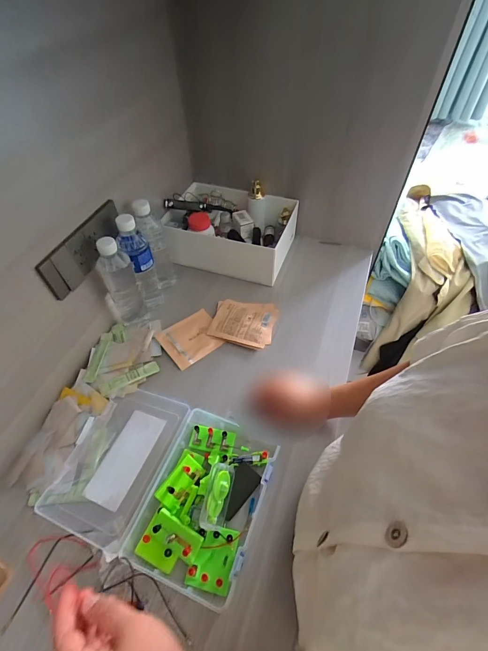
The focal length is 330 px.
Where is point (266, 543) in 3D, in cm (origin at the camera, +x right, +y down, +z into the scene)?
(3.3, 32.6, 48.8)

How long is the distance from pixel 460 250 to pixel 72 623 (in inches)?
43.11

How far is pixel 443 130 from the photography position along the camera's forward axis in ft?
5.598

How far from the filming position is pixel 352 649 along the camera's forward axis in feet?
0.646

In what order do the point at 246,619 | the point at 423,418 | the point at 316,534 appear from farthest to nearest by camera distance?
the point at 246,619, the point at 316,534, the point at 423,418

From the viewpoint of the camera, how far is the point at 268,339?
682 millimetres

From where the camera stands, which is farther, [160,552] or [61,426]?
[61,426]

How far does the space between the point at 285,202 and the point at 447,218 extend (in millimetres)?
583

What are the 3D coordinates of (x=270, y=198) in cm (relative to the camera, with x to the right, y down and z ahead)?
(6.6, -31.4, 80.6)

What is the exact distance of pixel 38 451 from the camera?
53.4 centimetres

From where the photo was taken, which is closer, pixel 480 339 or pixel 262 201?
pixel 480 339

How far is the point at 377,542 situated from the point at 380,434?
0.252 ft

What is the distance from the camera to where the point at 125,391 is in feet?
2.031

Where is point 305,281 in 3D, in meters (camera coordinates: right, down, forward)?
(0.151, -0.109, 0.804)

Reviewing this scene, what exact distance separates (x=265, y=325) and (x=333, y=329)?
0.489 feet

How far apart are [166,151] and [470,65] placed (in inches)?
64.63

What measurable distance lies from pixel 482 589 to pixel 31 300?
596 millimetres

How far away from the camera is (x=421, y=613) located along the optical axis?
177 millimetres

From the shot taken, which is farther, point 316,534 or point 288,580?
point 288,580

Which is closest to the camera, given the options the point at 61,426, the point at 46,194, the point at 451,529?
the point at 451,529

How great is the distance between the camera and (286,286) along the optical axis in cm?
78.4

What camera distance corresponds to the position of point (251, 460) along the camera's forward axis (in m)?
0.531

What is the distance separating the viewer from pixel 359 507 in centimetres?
25.1
